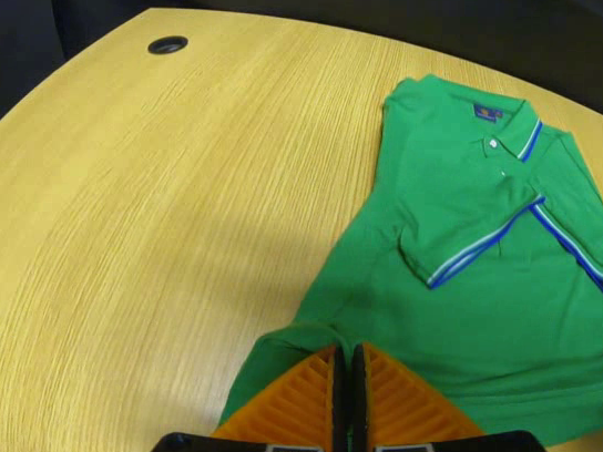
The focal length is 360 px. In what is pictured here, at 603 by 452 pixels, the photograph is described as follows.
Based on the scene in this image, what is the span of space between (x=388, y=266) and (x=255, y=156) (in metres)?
0.150

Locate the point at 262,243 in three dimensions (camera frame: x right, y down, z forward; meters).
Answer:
(-0.028, 0.014, 0.247)

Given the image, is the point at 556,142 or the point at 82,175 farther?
the point at 556,142

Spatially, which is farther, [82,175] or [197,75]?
[197,75]

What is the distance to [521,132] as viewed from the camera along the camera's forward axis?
0.335 meters

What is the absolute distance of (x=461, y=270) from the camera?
9.31 inches

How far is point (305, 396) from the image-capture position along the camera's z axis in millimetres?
109

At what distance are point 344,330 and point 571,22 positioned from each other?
0.528m

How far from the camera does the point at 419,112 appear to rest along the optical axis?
330 millimetres

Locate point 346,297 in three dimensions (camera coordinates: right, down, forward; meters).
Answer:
(0.028, 0.052, 0.222)

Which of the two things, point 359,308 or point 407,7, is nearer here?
point 359,308

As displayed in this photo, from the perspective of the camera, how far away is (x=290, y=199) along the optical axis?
0.270 m

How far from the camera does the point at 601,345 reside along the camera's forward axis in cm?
19.8

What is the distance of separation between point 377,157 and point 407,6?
307 millimetres

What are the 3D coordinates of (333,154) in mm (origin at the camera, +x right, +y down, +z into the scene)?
(27, -71, 301)

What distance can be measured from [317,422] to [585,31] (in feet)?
1.914

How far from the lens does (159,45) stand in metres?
0.395

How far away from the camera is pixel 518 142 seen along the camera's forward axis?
0.326 meters

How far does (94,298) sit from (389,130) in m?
0.292

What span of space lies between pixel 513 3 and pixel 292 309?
0.498 metres

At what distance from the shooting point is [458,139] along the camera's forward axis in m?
0.317
